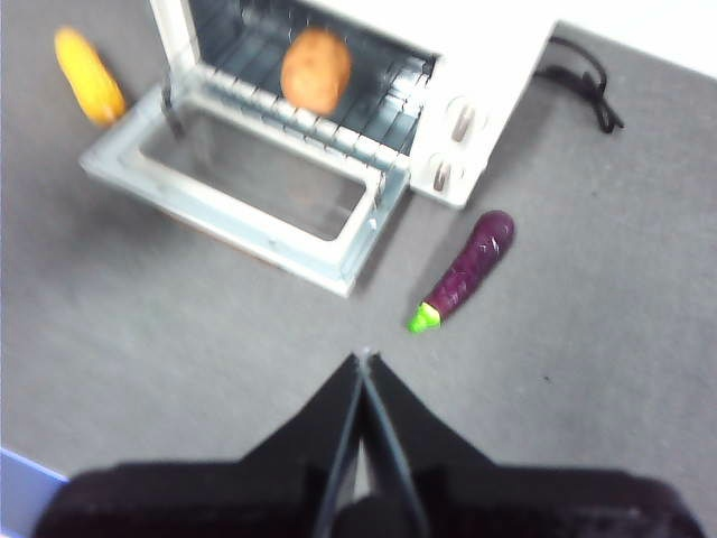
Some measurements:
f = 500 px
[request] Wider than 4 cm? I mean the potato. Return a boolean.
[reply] true
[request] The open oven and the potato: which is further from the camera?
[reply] potato
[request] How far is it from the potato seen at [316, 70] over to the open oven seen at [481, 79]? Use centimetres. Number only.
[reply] 15.4
